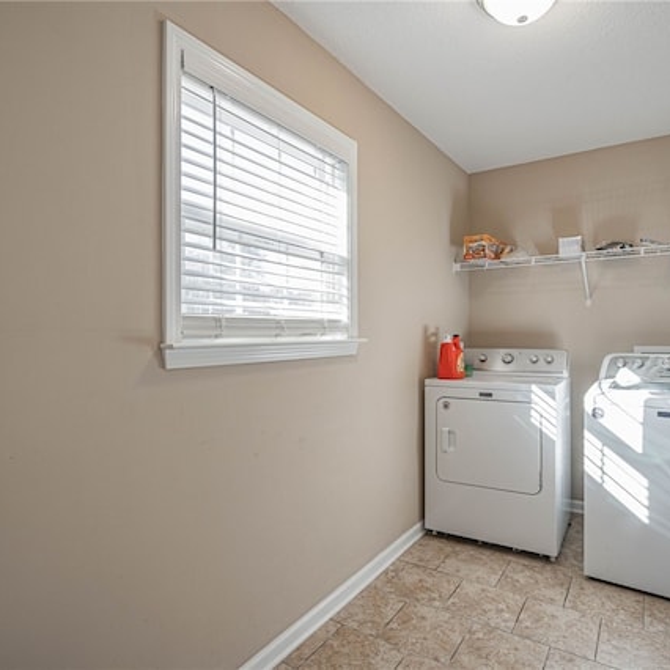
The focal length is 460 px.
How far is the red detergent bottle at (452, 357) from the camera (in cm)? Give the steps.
Edge pixels: (452, 334), (452, 379)
Actual size ≈ 27.5 cm
Size in pixels = 379 - 334 = 45 px
Depth = focal length * actual size / size in pixels = 460 * 27.5 / 45 = 281.1 cm
